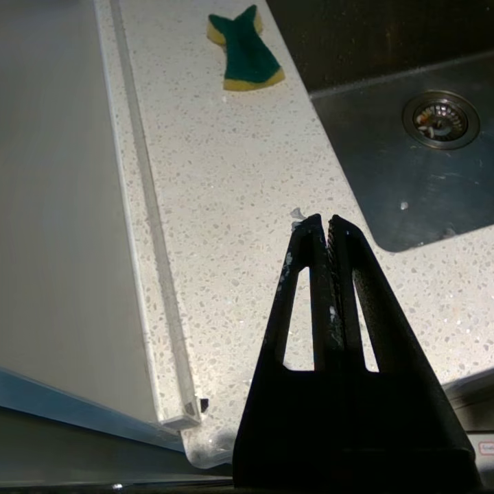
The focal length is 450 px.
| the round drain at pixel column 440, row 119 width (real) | 4.5 inches |
